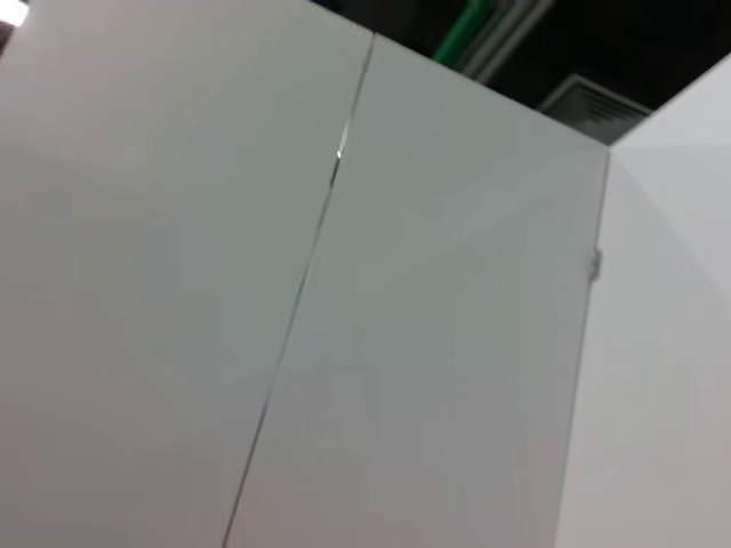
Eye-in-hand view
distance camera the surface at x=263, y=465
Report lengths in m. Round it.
0.75 m

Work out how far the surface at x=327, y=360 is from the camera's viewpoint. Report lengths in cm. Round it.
81 cm

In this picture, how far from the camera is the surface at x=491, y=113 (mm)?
993 mm

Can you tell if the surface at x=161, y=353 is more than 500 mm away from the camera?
yes

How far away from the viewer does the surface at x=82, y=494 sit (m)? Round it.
0.69 m

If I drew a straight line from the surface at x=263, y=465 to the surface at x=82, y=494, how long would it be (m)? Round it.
0.18 m

